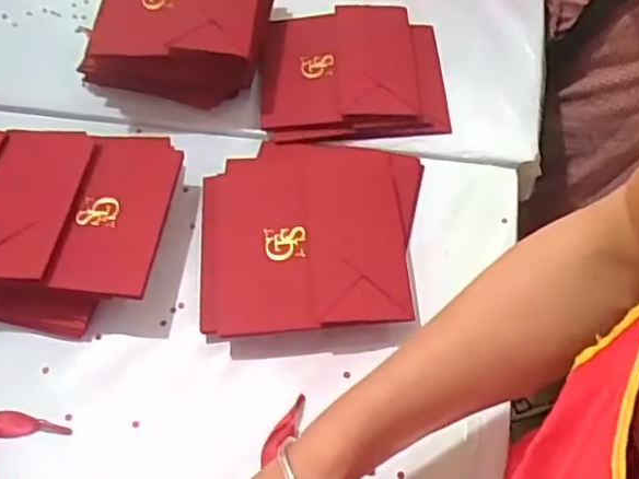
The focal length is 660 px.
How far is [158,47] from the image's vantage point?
550 mm

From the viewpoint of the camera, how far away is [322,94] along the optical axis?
59.2 centimetres

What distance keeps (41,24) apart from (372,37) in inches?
13.75

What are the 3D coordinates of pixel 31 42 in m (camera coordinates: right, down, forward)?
(-0.296, -0.203, 0.678)

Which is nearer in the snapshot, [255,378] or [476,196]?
[255,378]

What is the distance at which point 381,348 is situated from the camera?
48.3cm

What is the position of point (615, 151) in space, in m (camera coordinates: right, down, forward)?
(0.310, -0.092, 0.702)

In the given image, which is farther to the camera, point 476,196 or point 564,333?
point 476,196

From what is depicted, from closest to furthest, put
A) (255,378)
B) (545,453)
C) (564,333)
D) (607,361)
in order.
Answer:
(607,361) → (545,453) → (564,333) → (255,378)

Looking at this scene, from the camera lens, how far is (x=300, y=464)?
33.6cm

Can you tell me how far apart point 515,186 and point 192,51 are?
0.953 feet

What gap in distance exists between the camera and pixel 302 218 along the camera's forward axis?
1.676ft

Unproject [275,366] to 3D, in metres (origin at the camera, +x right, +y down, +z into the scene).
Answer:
(-0.032, 0.092, 0.480)

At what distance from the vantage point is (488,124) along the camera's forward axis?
1.931 ft

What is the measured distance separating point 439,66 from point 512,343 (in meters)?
0.361

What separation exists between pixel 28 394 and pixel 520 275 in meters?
0.353

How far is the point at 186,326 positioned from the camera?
50.0 centimetres

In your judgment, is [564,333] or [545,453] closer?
[545,453]

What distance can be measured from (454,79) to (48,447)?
0.461 m

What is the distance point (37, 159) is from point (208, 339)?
20.9 cm

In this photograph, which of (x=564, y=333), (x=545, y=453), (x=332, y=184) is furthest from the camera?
(x=332, y=184)

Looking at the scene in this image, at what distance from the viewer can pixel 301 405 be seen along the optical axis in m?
0.461

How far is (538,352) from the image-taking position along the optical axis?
341 mm
